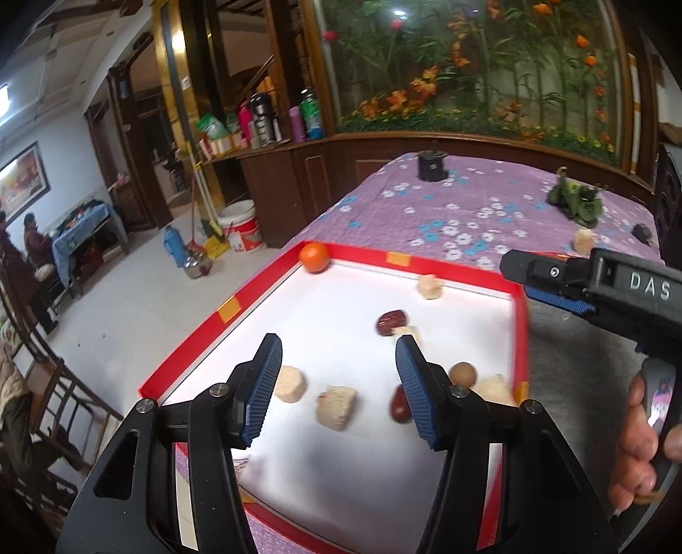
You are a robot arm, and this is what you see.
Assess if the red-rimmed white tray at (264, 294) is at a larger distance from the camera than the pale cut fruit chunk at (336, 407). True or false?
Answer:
true
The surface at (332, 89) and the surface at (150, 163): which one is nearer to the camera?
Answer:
surface at (332, 89)
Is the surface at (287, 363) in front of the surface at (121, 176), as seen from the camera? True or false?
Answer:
true
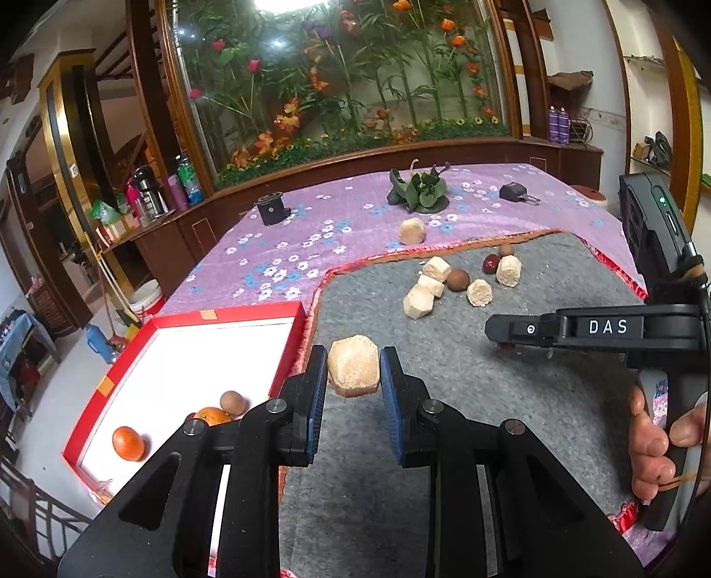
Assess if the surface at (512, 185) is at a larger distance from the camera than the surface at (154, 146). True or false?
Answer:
false
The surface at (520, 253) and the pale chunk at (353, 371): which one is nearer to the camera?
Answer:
pale chunk at (353, 371)
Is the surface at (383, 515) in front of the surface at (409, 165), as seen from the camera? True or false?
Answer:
true
